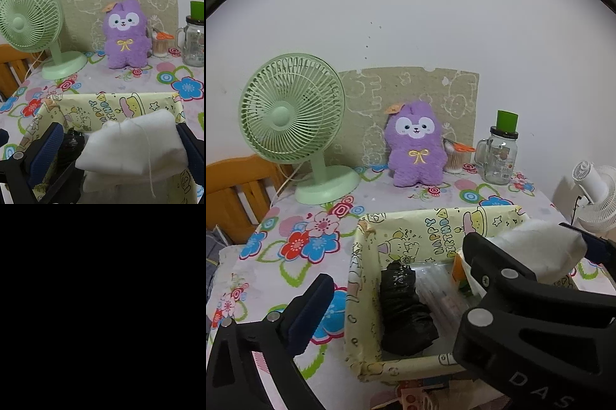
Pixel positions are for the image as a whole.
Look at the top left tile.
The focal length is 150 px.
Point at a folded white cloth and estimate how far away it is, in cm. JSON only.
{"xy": [134, 147], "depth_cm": 9.3}
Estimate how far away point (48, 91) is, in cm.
40.6
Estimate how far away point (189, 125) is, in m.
0.255
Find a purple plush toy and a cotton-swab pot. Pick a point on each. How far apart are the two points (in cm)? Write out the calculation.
Purple plush toy: at (126, 33), depth: about 40.8 cm
Cotton-swab pot: at (159, 47), depth: about 45.5 cm
Offset across the image: about 11.4 cm
Depth offset = 45.5 - 40.8 = 4.7 cm
Straight-line distance = sqrt(offset across the image^2 + depth offset^2) = sqrt(11.4^2 + 4.7^2) = 12.3 cm
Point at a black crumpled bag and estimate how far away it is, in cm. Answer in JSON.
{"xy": [71, 143], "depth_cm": 21.0}
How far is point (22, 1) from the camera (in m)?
0.268
